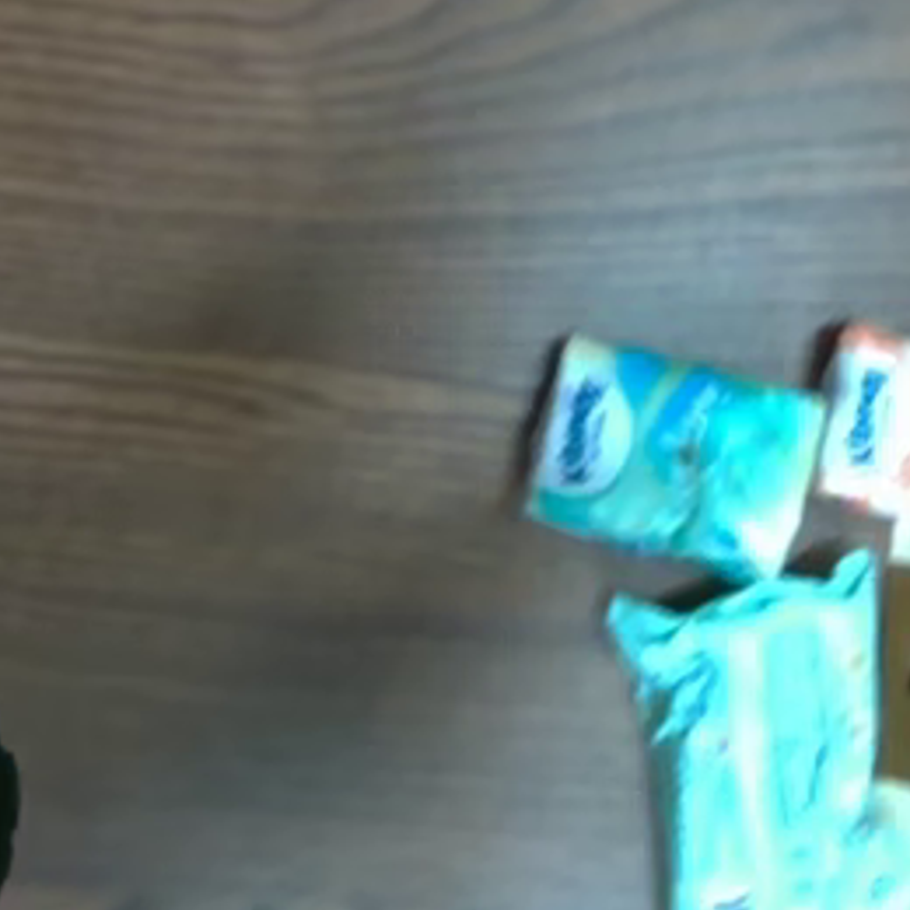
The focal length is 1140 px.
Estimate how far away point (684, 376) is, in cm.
31.3
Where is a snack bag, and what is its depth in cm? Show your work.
Position in the image: (677, 442)
Opposite edges: (542, 424), (803, 493)
Span in the image = √((803 - 542)² + (493 - 424)²) = 270 px
Real span ≈ 7.4 cm
Depth = focal length × real span / span in the image = 1140 × 7.4 / 270 = 31.2 cm
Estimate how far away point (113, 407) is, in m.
0.330
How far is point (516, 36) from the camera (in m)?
0.336
